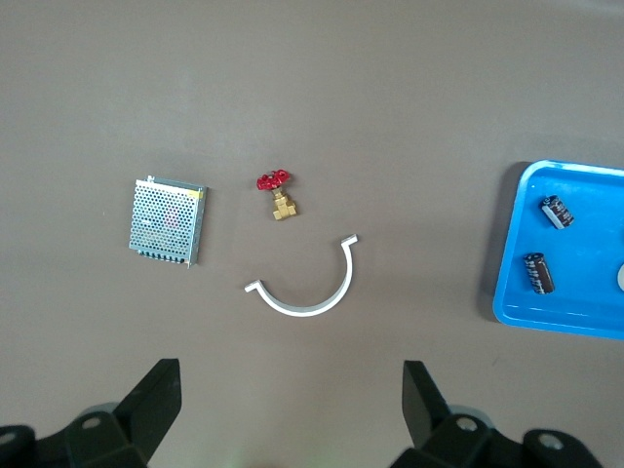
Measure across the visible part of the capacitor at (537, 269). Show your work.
Physical size ≈ 6.6 cm
Endpoints: (532, 253), (545, 293)
Size in pixels = √((545 - 532)² + (293 - 253)²) = 42 px
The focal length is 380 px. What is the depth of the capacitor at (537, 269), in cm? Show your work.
Distance = focal length · physical size / size in pixels = 380 · 6.6 / 42 = 59.7 cm
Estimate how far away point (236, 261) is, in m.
0.629
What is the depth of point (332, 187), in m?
0.604
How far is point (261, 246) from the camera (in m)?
0.623
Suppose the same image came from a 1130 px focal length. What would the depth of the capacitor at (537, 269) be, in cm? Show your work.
Distance = focal length · physical size / size in pixels = 1130 · 6.6 / 42 = 177.6 cm
